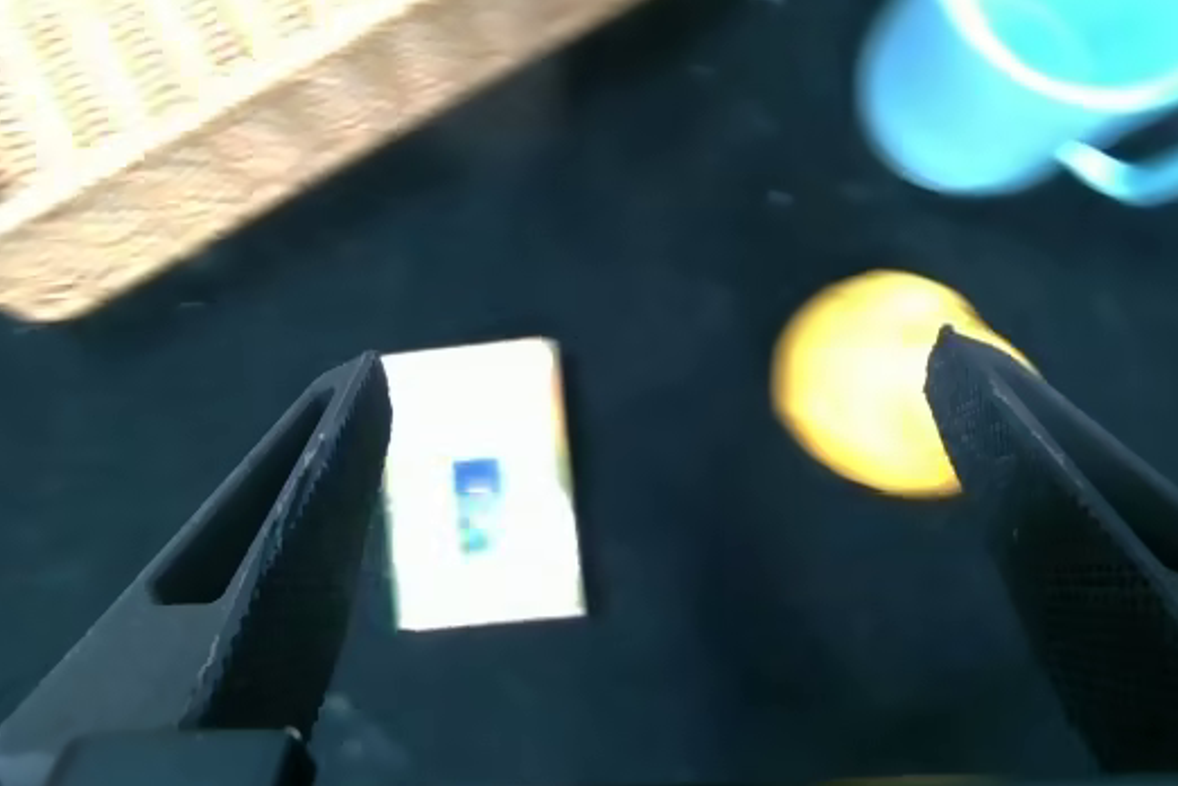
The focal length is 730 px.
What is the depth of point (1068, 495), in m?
0.09
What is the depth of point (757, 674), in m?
0.26
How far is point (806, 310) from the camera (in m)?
0.27
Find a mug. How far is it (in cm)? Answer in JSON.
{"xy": [1012, 75], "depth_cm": 18.2}
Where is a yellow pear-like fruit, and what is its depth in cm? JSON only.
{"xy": [856, 339], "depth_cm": 22.2}
